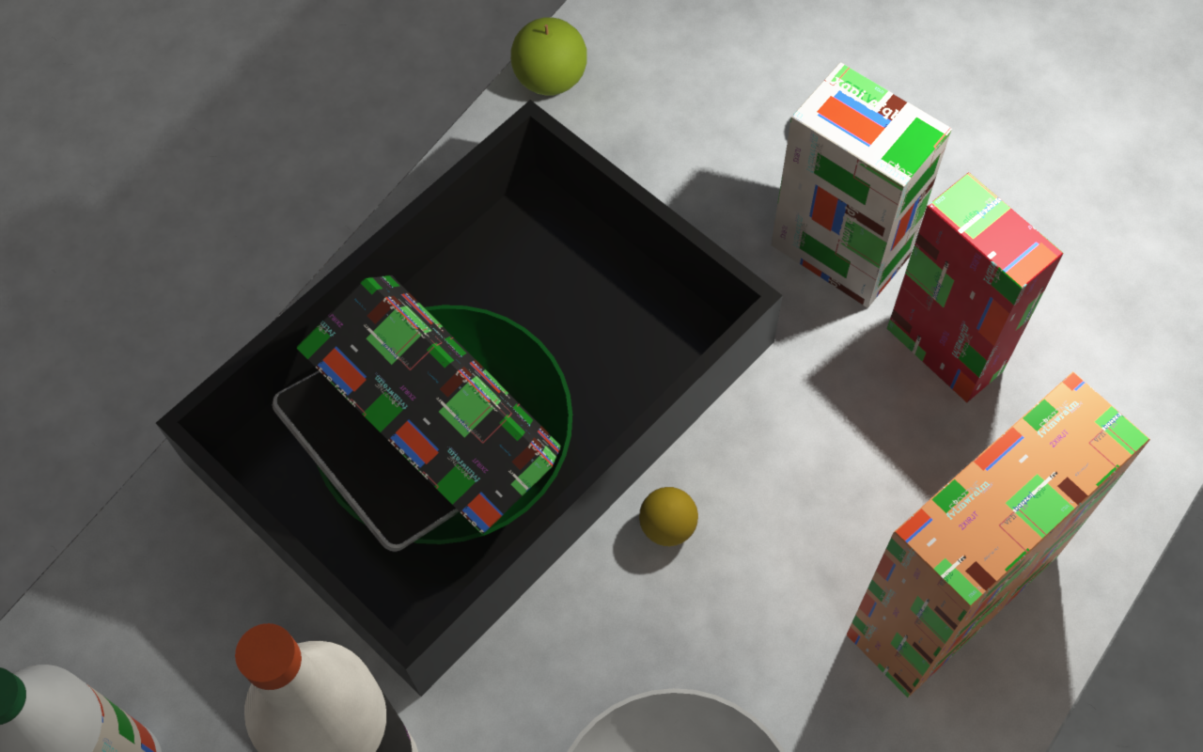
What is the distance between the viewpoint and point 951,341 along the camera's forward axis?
1079 millimetres

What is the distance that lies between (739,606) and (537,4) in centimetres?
160.1

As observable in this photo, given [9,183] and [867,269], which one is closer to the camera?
[867,269]

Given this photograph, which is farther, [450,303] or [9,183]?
[9,183]

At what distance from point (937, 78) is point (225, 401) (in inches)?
25.50

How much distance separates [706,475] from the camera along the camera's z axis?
110.0cm

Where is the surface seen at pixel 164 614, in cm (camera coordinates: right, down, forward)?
(-31.6, 17.2, 106.3)

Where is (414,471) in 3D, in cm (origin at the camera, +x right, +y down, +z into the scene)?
(-13.3, 6.8, 104.5)

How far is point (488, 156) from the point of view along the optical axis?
1144 mm

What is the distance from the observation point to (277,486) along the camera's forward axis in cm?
110.1

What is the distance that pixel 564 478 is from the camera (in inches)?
43.23

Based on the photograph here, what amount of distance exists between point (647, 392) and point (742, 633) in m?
0.199

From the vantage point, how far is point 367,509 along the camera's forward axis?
40.04 inches

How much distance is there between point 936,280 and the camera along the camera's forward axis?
104.1 cm

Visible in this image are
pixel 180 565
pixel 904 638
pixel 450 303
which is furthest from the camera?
pixel 450 303

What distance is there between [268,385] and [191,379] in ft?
3.595

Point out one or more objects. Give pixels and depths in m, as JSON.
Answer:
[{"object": "box", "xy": [430, 399], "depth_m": 0.965}]

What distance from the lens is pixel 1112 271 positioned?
1.168 metres
